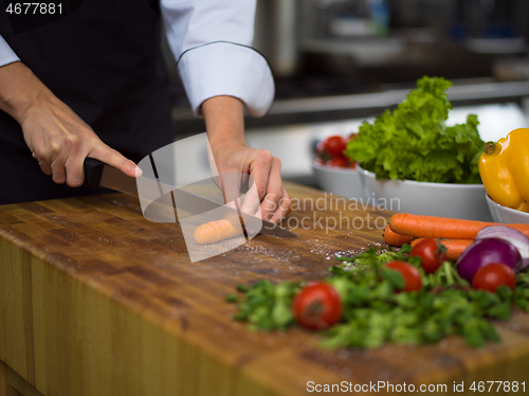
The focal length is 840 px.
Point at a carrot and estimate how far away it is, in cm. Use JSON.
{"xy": [452, 247], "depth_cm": 94.1}
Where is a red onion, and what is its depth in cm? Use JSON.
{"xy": [487, 256], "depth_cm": 87.4}
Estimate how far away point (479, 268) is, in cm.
86.9
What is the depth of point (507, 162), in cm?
104.1
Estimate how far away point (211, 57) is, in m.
1.264
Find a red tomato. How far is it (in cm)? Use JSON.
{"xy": [317, 306], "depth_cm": 77.6}
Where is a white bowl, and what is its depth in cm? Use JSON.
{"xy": [427, 197], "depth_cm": 115.2}
